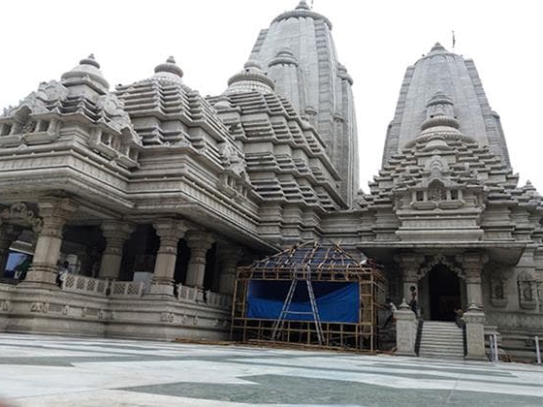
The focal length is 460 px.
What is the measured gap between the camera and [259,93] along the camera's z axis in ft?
99.4

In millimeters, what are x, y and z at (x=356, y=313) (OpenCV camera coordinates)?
(3265, 4237, 17576)

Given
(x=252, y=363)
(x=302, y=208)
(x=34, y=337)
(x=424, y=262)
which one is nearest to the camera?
(x=252, y=363)

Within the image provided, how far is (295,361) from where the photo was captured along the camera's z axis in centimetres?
689

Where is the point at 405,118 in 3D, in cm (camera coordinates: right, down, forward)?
(1104, -697, 3756)

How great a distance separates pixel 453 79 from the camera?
38226 millimetres

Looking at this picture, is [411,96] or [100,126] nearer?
[100,126]

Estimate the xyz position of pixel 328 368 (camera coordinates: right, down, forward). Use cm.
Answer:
(71, 207, 571)

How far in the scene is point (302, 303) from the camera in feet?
60.9

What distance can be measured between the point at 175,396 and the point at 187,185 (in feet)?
51.5

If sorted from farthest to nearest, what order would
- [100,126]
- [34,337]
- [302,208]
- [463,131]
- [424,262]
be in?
1. [463,131]
2. [302,208]
3. [424,262]
4. [100,126]
5. [34,337]

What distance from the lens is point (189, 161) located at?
1869 cm

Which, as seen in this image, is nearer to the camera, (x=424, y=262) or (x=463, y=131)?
(x=424, y=262)

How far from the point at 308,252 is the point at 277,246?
13.9ft

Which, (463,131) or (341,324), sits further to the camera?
(463,131)

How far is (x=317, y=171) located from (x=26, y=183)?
18.7m

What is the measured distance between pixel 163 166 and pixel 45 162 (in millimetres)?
4377

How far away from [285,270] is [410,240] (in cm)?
676

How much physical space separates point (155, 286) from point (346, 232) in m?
12.8

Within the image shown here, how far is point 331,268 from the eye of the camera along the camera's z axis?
713 inches

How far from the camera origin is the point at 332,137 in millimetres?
39140

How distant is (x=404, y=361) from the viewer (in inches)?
395

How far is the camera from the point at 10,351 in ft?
17.6
